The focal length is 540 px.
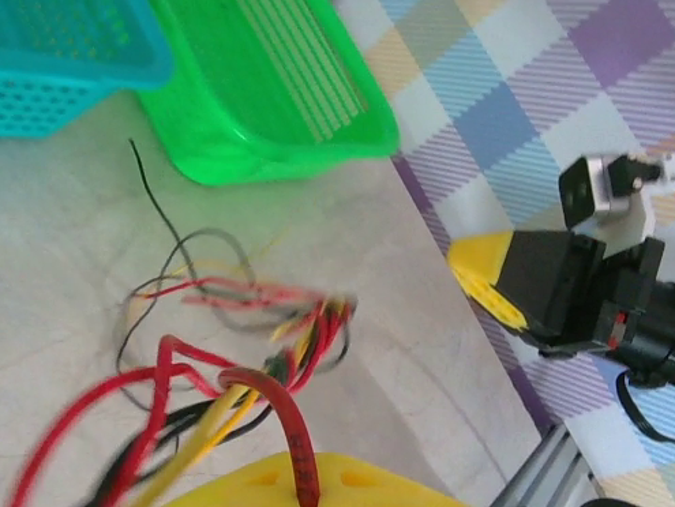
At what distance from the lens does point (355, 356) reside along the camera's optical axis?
1.603 ft

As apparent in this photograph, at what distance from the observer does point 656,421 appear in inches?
26.49

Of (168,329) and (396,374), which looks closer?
(168,329)

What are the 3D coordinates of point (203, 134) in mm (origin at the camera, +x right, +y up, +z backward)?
(-98, 87, -390)

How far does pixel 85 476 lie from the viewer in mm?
275

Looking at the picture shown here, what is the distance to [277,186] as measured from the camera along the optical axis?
534 mm

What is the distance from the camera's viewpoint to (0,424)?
0.258 metres

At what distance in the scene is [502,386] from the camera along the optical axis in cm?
66.5

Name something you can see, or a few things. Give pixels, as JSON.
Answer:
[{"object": "cables", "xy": [317, 340]}, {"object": "teal basket", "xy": [14, 87]}, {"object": "green basket", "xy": [273, 142]}]

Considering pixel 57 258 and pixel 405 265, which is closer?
pixel 57 258

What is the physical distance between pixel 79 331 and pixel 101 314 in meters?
0.020

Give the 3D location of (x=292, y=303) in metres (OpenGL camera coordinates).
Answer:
(-0.039, -0.043, -0.464)

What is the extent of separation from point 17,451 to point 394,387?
0.333 metres

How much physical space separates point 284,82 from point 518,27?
1.088ft

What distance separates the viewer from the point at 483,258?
319 mm

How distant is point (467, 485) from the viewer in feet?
1.682

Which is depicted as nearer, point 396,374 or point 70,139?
point 70,139

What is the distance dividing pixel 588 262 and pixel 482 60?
20.14 inches
